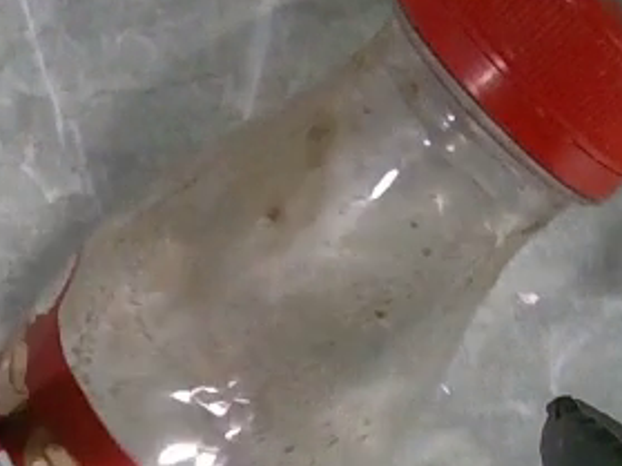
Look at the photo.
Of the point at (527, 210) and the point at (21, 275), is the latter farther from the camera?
yep
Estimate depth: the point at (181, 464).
Close to 0.137 m.
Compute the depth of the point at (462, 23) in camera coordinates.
0.115 m from the camera.
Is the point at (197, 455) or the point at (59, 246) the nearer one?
Looks like the point at (197, 455).
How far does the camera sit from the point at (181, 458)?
It's about 0.137 m away.
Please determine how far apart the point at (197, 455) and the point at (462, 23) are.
About 0.070 m apart.
